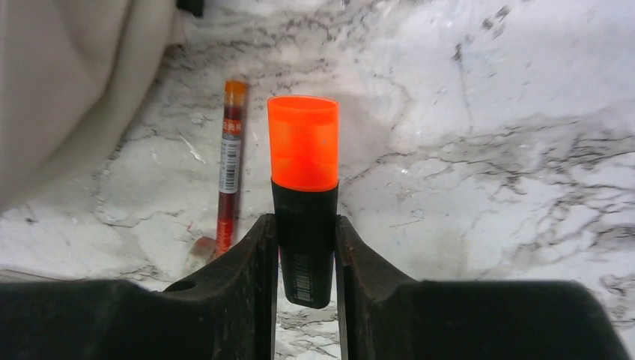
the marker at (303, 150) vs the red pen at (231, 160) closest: The marker
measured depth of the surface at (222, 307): 6.1 cm
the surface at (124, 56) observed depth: 13.3 cm
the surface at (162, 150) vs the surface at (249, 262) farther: The surface at (162, 150)
